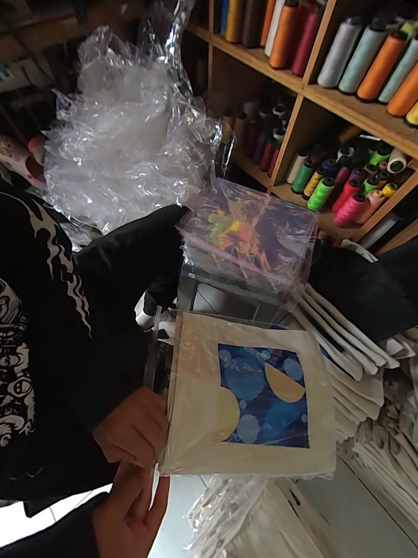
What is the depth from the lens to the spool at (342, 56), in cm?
51.5
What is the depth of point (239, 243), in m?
0.560
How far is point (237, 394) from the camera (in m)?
0.374
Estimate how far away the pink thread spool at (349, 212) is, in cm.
72.7
